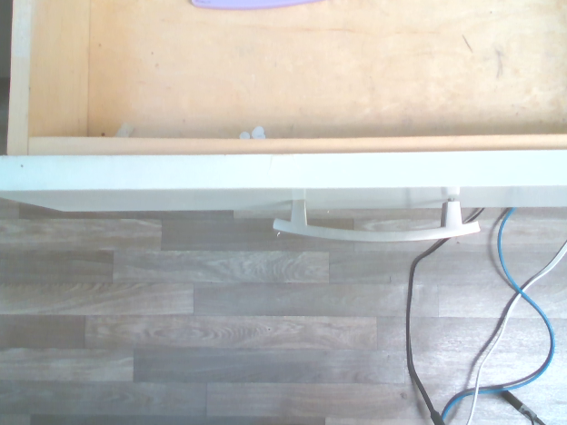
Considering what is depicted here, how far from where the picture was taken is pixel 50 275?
112.1 centimetres

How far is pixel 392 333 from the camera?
108.7 centimetres

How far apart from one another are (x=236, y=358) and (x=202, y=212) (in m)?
0.299

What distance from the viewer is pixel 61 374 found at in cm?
110.7

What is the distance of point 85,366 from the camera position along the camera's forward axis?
1.106m

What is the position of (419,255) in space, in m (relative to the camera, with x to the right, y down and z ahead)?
(0.270, 0.086, 1.098)

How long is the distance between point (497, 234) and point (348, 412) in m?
0.456

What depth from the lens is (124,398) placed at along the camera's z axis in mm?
1099

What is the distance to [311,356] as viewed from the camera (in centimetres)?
108.9

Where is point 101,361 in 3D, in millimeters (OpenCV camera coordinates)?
(-361, 297, 1105)

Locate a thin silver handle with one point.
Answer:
[375, 236]

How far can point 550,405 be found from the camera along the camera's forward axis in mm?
1064

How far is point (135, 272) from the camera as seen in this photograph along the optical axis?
1114 mm

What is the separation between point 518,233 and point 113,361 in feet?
2.758

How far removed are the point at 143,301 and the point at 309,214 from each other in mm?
376
